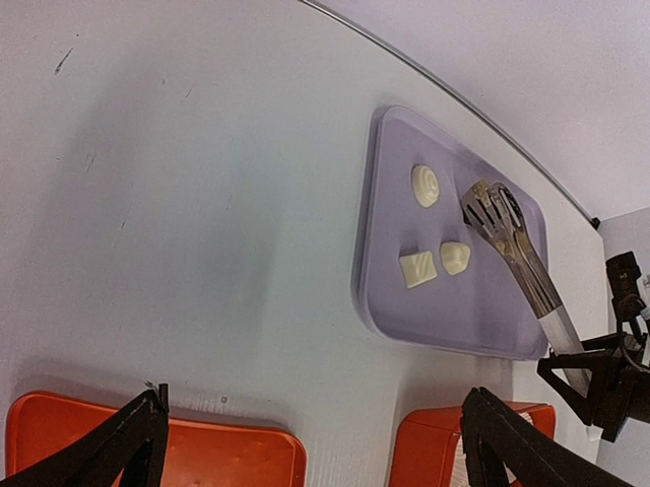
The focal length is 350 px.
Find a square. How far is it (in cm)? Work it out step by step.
Location: (416, 269)
Endpoints: (414, 253), (422, 283)
Apparent span = √((422 − 414)² + (283 − 253)²) = 31 px
Real span ≈ 2.5 cm
Distance = focal length × real span / apparent span = 350 × 2.5 / 31 = 28.2 cm
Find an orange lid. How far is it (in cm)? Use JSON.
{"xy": [218, 457], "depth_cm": 17.7}
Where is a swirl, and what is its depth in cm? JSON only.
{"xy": [426, 185], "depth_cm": 30.6}
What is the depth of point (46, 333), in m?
0.150
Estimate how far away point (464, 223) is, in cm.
33.4
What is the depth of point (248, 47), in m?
0.262
